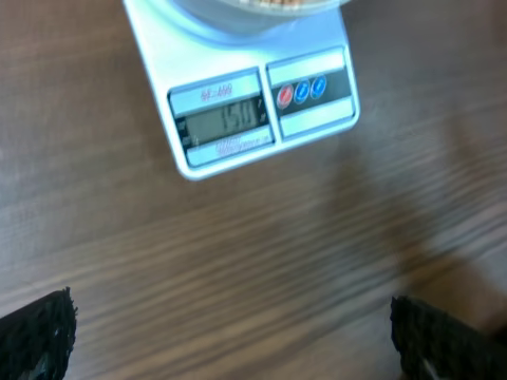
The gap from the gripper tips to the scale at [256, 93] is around 7.1 inches.
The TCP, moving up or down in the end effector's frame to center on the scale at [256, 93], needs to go 1.1 inches up.
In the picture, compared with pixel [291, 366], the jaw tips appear higher.
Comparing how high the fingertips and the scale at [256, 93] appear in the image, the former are lower.
